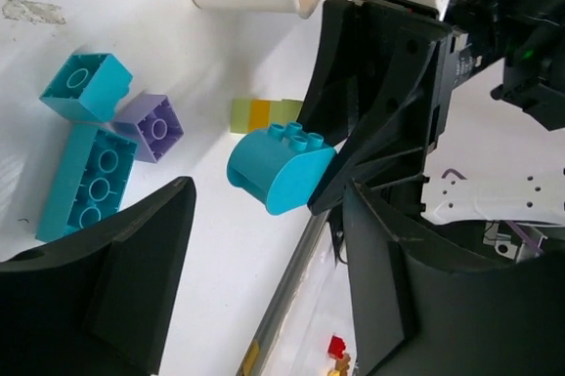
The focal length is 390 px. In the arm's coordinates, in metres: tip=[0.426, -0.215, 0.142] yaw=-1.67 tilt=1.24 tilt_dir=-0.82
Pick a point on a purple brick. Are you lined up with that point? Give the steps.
Purple brick: at (148, 121)
Going straight down, the gripper lands at: (83, 166)
Error right in the image ≈ 0.045 m
Error up in the image ≈ 0.023 m
Image right, in the arm's axes = (cos(yaw), sin(yaw)) = (cos(-1.67), sin(-1.67)) = (-0.099, -0.995)
Image up, in the arm's axes = (-sin(yaw), cos(yaw)) = (0.995, -0.099)
Move = error right · image right + error up · image up = 0.045 · (-0.099, -0.995) + 0.023 · (0.995, -0.099) = (0.018, -0.047) m
Goal = tip + move = (0.426, -0.215) + (0.018, -0.047) = (0.444, -0.262) m
Distance to move = √(0.018² + (-0.047)²) = 0.050 m
Lined up (within 0.02 m)? 0.050 ≥ 0.02, so no
